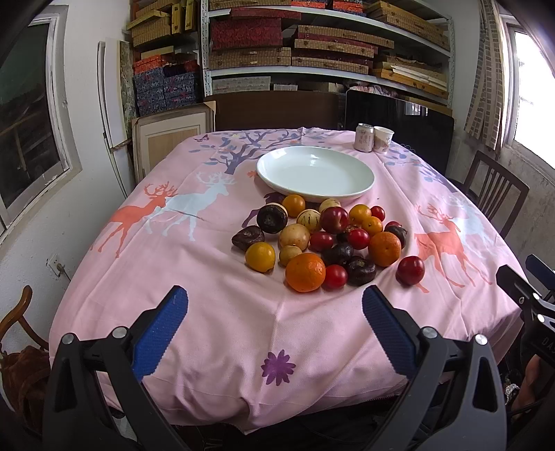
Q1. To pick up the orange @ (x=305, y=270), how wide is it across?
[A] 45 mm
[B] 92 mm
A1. A

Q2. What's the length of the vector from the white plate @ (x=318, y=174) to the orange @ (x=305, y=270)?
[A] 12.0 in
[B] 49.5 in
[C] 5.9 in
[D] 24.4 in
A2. A

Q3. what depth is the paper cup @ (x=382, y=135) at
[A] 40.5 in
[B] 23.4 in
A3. B

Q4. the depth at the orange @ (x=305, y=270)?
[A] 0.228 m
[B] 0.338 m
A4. A

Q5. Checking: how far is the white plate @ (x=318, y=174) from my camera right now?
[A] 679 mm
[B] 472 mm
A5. B

